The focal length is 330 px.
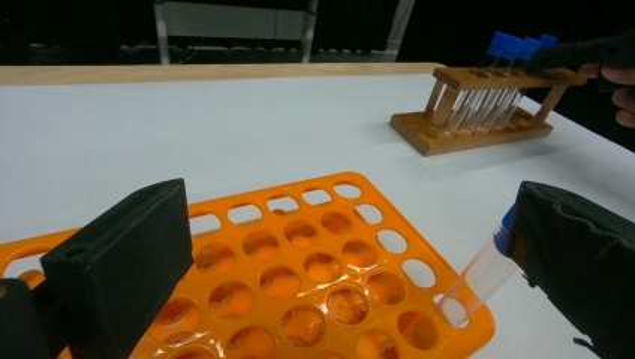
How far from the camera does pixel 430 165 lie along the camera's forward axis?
0.34m

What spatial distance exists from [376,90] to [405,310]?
0.38m

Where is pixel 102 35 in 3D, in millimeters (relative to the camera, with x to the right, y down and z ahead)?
(-930, -629, 1395)

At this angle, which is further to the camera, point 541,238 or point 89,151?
point 89,151

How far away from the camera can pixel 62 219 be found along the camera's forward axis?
0.21m

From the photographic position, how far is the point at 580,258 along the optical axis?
66 millimetres

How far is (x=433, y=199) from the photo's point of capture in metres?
0.29

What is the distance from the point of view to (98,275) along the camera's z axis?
5.5 centimetres

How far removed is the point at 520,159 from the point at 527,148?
39mm

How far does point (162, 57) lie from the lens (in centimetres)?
153.8

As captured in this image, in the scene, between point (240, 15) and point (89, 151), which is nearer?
point (89, 151)

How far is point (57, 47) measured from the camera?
1.54 meters

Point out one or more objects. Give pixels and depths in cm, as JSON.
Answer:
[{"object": "orange rack", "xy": [460, 340], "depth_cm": 14.1}]

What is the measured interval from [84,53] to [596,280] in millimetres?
1927

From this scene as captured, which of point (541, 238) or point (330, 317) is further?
point (330, 317)

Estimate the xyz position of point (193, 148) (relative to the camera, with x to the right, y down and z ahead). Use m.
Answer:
(-0.110, -0.028, 0.289)

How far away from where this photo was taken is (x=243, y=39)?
212.1 cm
